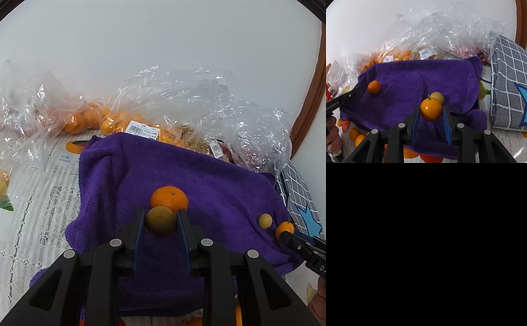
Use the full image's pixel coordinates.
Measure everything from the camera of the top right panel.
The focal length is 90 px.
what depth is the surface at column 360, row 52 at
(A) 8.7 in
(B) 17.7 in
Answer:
B
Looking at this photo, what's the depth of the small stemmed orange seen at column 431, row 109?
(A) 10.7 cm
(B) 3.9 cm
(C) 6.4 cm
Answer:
A
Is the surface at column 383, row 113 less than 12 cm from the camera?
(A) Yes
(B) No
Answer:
B
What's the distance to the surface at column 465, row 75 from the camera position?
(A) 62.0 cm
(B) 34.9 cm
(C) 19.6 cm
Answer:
C
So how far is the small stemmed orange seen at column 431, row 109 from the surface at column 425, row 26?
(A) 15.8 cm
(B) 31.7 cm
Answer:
B
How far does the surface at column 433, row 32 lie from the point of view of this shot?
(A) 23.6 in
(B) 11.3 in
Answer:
B
